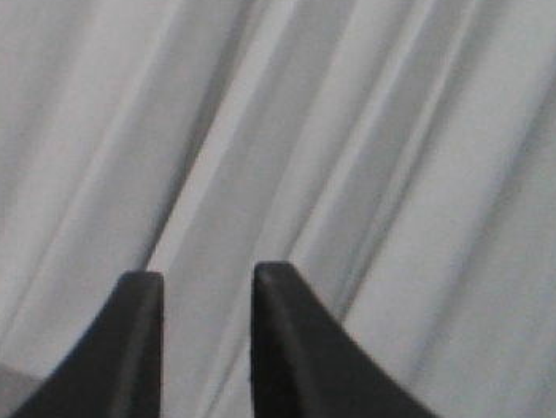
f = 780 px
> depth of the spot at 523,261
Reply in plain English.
Along the camera's viewing axis, the spot at 523,261 is 0.959 metres out.
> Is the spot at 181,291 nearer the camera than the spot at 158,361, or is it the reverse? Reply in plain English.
Comparing the spot at 181,291 with the spot at 158,361, the nearer to the camera is the spot at 158,361.
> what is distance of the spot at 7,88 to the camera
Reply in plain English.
The spot at 7,88 appears at a camera distance of 0.779 metres.
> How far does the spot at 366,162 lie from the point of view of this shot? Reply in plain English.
The camera sees the spot at 366,162 at a depth of 0.877 metres.
